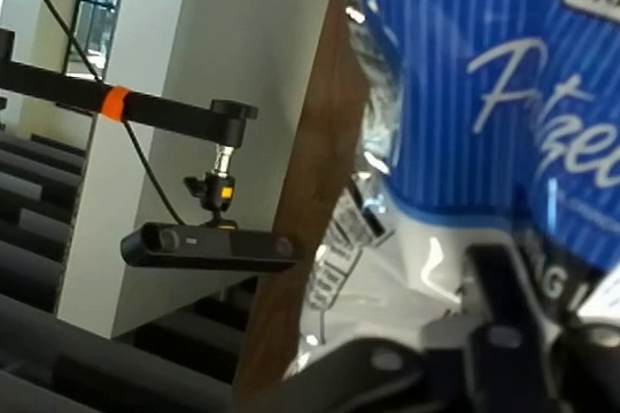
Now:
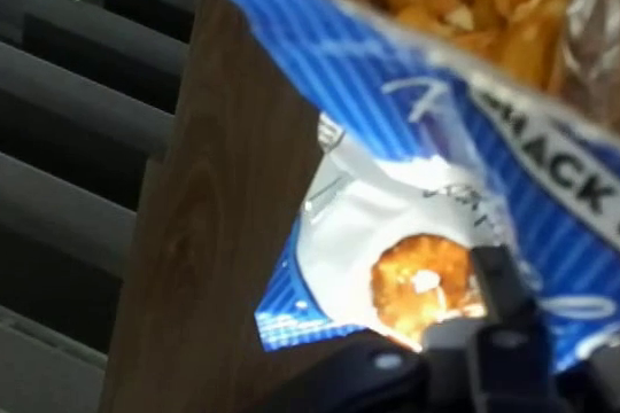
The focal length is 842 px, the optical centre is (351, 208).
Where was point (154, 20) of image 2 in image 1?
[182, 355]
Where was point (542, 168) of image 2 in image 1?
moved
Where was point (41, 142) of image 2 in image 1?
out of view
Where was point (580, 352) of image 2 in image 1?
moved
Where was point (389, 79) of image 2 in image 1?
moved
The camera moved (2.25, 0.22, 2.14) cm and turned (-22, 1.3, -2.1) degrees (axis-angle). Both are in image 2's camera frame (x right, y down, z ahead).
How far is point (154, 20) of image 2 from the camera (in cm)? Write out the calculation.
In image 1: (182, 355)
Lens distortion: small
Without the rotation = (182, 355) rotated by (22, -1.3, 2.1) degrees = (161, 21)
Disparity in x = 161 - 154 = 7 px, too small to triangulate
Depth by eye ≈ 422.3 cm
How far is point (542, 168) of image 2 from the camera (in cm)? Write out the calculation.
In image 1: it moved, so can't triangulate
Depth by eye ≈ 12.3 cm
